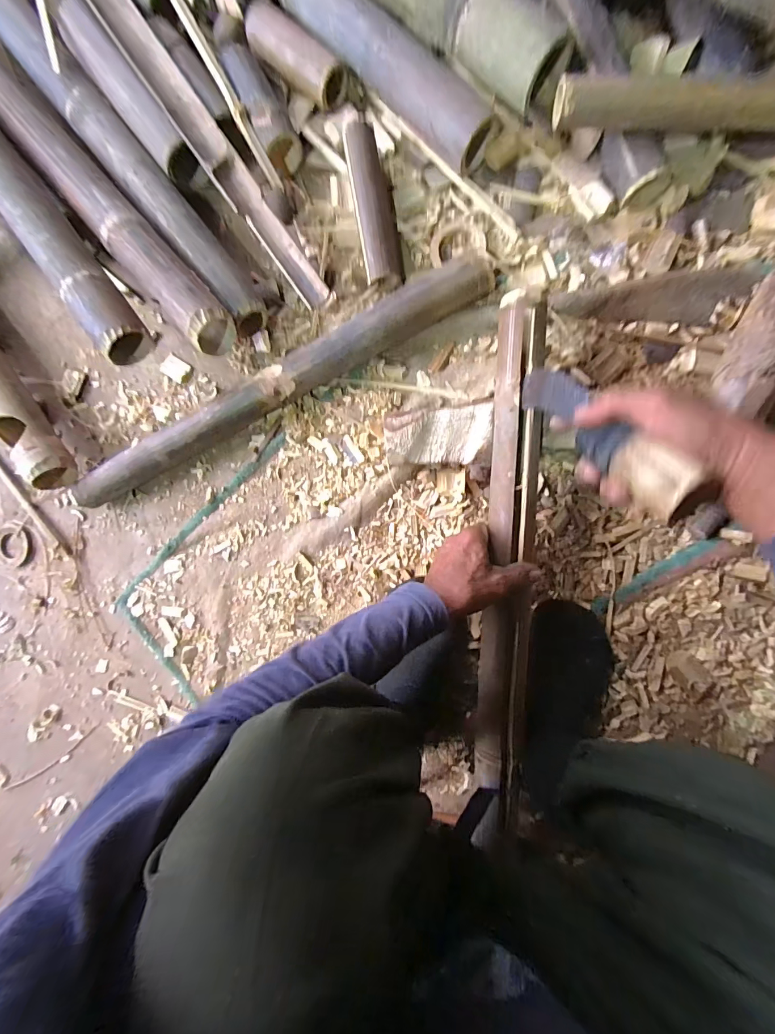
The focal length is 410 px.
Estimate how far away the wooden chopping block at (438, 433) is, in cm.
53.6
